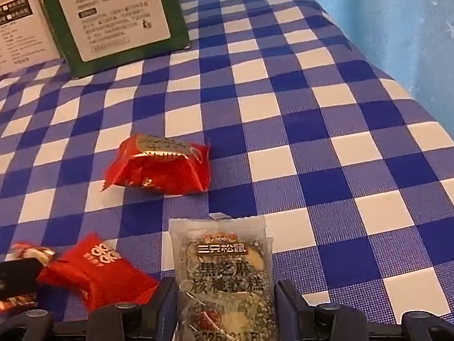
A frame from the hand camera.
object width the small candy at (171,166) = 33 millimeters
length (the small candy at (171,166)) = 58 millimeters
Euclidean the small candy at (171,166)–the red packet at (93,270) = 80 millimeters
